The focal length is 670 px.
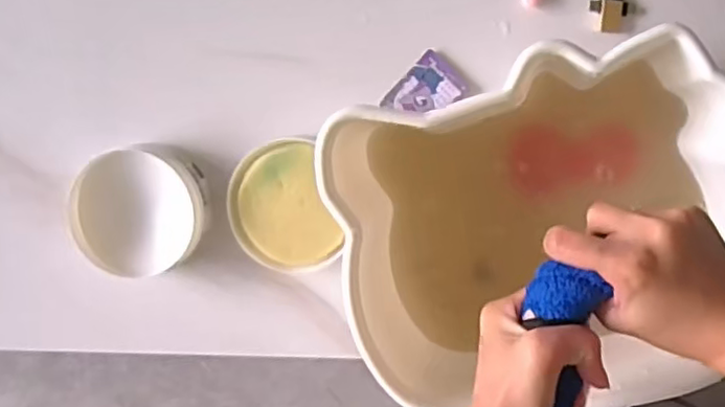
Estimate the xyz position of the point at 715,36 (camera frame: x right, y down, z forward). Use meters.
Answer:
(0.261, -0.124, 0.457)

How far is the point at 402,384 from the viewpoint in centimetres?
43.9

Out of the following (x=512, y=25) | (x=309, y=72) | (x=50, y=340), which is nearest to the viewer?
(x=512, y=25)

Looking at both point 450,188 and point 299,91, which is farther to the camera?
point 299,91

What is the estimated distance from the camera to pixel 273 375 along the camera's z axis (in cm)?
104.3

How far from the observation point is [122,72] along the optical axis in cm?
57.6

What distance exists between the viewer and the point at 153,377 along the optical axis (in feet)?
3.562

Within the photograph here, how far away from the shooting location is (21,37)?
0.577 meters

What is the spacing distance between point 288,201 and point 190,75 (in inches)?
5.61

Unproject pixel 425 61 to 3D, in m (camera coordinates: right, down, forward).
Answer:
(0.050, -0.110, 0.504)

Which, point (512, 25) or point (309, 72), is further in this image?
point (309, 72)

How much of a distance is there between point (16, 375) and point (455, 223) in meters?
0.941

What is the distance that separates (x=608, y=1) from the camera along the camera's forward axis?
1.527 ft

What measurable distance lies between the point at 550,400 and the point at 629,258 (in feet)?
0.260

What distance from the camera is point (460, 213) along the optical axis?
491 millimetres

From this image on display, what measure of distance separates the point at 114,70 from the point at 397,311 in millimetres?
310

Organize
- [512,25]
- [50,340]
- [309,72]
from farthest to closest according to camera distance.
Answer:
[50,340] → [309,72] → [512,25]

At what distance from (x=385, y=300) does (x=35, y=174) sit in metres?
0.330

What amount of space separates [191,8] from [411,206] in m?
0.248

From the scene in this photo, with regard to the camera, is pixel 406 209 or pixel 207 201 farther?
pixel 207 201

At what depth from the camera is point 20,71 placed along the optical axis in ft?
1.917

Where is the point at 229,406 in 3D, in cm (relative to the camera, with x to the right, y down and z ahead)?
(-19.6, 30.8, 108.1)

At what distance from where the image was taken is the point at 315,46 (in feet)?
1.768
